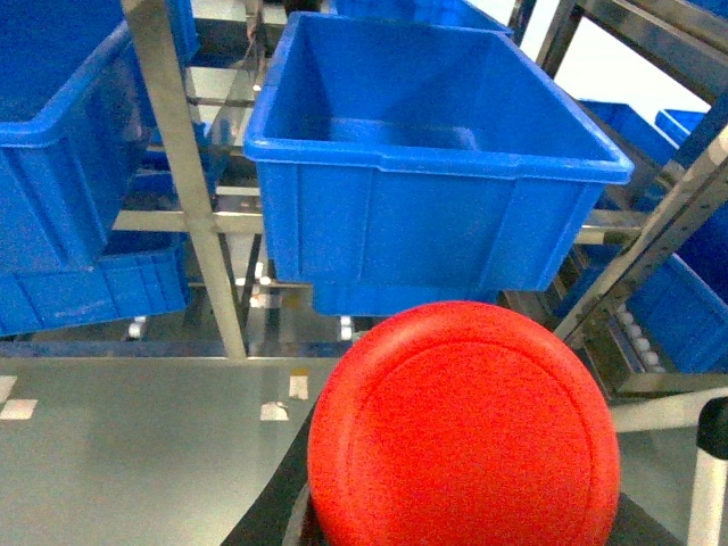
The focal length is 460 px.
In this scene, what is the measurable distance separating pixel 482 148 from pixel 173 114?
518 mm

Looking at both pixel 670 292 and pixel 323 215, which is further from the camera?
pixel 670 292

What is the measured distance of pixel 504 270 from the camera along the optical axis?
511 mm

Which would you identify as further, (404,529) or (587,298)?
(587,298)

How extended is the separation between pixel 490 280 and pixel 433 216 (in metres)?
0.122

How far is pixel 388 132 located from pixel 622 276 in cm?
51.4

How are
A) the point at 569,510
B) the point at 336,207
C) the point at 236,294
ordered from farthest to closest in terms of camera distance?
1. the point at 236,294
2. the point at 336,207
3. the point at 569,510

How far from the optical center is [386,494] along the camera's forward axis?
63mm

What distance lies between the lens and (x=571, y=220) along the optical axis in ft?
1.517

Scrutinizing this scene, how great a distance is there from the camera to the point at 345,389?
65 millimetres

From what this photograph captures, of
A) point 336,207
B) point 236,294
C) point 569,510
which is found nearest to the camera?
point 569,510

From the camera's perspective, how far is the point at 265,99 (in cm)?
45.9

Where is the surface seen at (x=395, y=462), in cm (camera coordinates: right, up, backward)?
(0.3, -2.5, -6.3)

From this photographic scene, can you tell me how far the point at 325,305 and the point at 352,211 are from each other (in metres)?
0.586

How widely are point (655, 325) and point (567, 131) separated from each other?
0.639m

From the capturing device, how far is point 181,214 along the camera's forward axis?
1.961 ft

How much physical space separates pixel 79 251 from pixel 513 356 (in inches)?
20.93

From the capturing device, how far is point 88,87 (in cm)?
45.1

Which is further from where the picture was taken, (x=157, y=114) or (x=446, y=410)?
(x=157, y=114)

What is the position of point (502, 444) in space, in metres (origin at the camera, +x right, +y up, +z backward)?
(0.018, -0.023, -0.064)

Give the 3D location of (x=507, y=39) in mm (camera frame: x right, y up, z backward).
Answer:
(220, 397, -747)

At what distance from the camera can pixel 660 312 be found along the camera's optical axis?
0.947 m

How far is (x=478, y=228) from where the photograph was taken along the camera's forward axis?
0.463 meters
